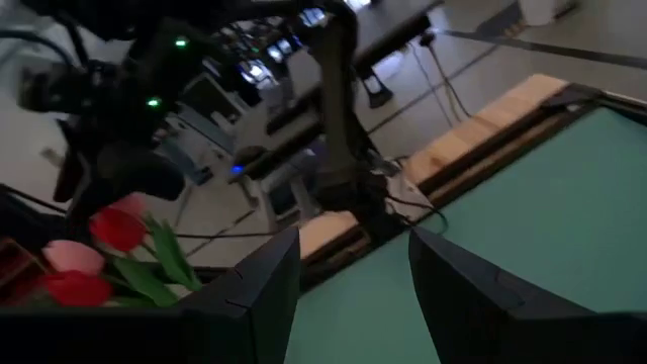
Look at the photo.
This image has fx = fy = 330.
In a per-half count of items, which half's total, right or left, does the leaf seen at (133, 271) not add to? -> Right
Suppose a robot drags the leaf a little to the left. Relative to the image, is that toward the centre or away from the centre? -> Away from the centre
